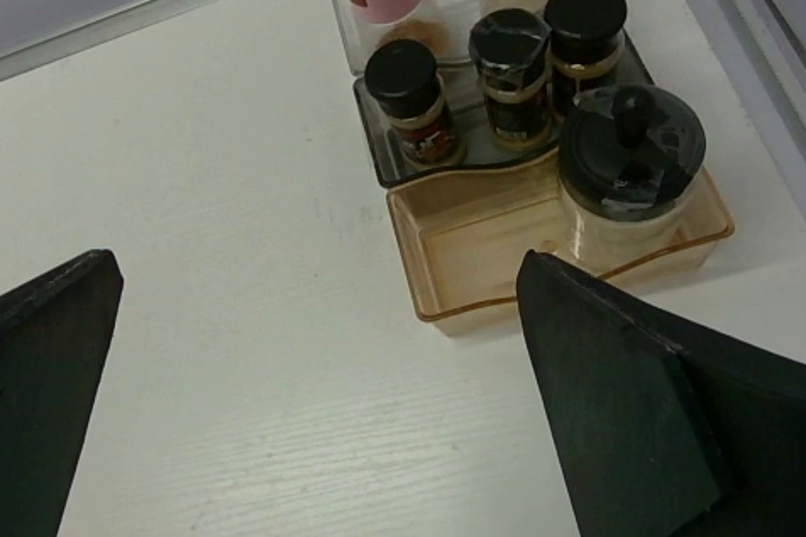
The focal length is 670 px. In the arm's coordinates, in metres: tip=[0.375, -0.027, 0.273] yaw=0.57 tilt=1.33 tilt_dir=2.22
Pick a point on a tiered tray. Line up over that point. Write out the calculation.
Tiered tray: pixel (490, 249)
Where the gripper would land: (471, 407)
Gap right in the image: about 0.021 m
Gap up in the image: about 0.091 m
Image right, in the arm's axes = (cos(yaw), sin(yaw)) = (cos(0.57), sin(0.57)) = (0.842, 0.540)
Image up, in the arm's axes = (-sin(yaw), cos(yaw)) = (-0.540, 0.842)
Move = gap right * image right + gap up * image up = 0.021 * (0.842, 0.540) + 0.091 * (-0.540, 0.842) = (-0.031, 0.088) m
Target = tip + move = (0.375, -0.027) + (-0.031, 0.088) = (0.344, 0.061) m
Length of the move = sqrt((-0.031)^2 + 0.088^2) = 0.093 m
Lined up before the move (within 0.02 m)? 0.093 >= 0.02, so no
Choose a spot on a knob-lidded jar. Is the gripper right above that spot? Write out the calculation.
Knob-lidded jar: pixel (630, 153)
Where the gripper would land: (471, 407)
Gap right in the image: about 0.093 m
Gap up in the image: about 0.090 m
Image right, in the arm's axes = (cos(yaw), sin(yaw)) = (cos(0.57), sin(0.57)) = (0.842, 0.540)
Image up, in the arm's axes = (-sin(yaw), cos(yaw)) = (-0.540, 0.842)
Move = gap right * image right + gap up * image up = 0.093 * (0.842, 0.540) + 0.090 * (-0.540, 0.842) = (0.030, 0.126) m
Target = tip + move = (0.375, -0.027) + (0.030, 0.126) = (0.405, 0.099) m
Length of the move = sqrt(0.030^2 + 0.126^2) = 0.130 m
Lined up (within 0.02 m)? 0.130 >= 0.02, so no
